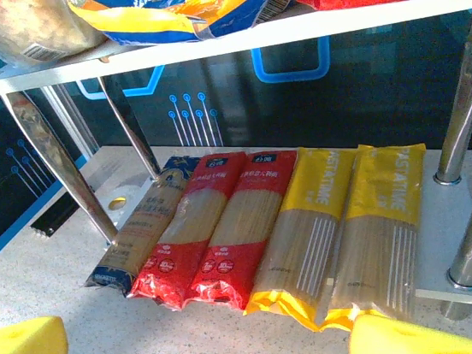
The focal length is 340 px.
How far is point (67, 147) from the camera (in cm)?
93.2
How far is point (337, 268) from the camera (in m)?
0.371
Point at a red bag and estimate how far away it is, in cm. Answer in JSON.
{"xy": [224, 277], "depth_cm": 38.3}
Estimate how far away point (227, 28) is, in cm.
20.8
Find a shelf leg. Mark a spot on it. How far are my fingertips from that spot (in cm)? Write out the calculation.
Where the fingertips would meet: at (207, 333), depth ≈ 9.3 cm
Shelf leg: at (26, 115), depth ≈ 38.8 cm
Ahead = object depth - fingertip depth = 38.8 - 9.3 = 29.5 cm
Right of the fingertips ≈ -20.6 cm
Down from the fingertips ≈ -14.3 cm
Total distance = sqrt(ahead^2 + right^2 + down^2) = sqrt(29.5^2 + (-20.6)^2 + (-14.3)^2) = 38.7 cm
